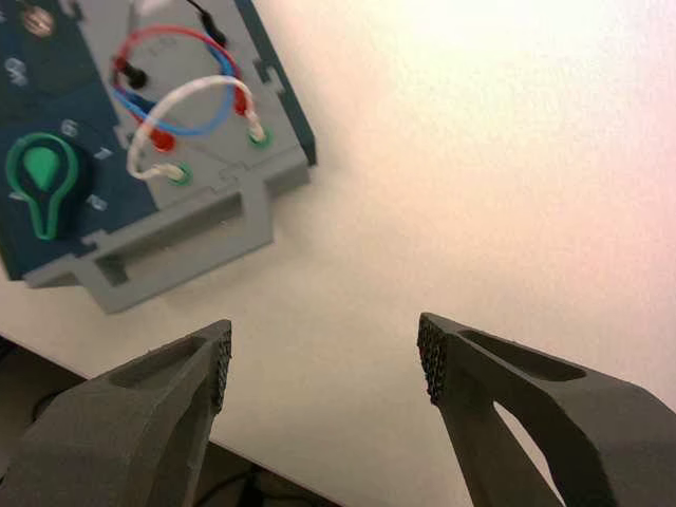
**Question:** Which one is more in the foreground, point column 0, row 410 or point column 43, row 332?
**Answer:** point column 43, row 332

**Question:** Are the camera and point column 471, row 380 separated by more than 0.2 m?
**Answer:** nope

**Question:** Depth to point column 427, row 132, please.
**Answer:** about 0.367 m

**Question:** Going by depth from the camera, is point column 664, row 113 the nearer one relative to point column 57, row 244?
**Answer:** nope

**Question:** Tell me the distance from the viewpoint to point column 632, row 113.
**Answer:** about 0.371 m

